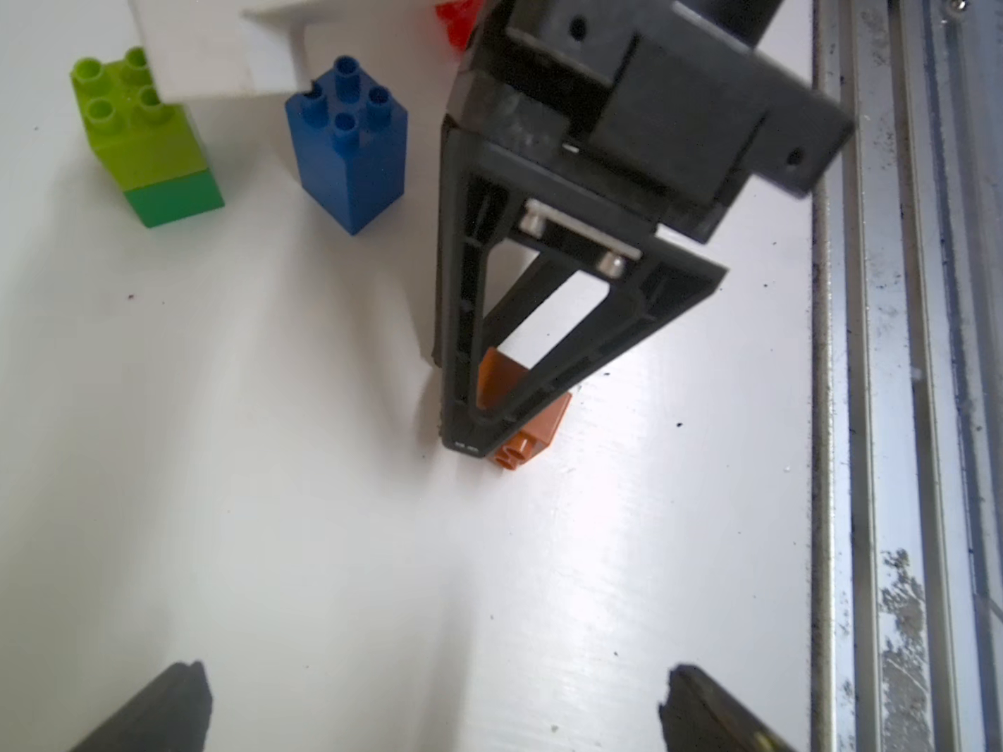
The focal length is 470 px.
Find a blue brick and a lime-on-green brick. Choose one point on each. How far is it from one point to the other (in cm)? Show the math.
Blue brick: at (346, 121), depth ≈ 16.5 cm
Lime-on-green brick: at (144, 142), depth ≈ 15.8 cm
Offset across the image ≈ 6.7 cm
Depth offset = 16.5 - 15.8 = 0.7 cm
Total distance = sqrt(offset across the image^2 + depth offset^2) = sqrt(6.7^2 + 0.7^2) = 6.7 cm
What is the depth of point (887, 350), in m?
0.208
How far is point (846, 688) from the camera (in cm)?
16.9
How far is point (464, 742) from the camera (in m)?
0.155
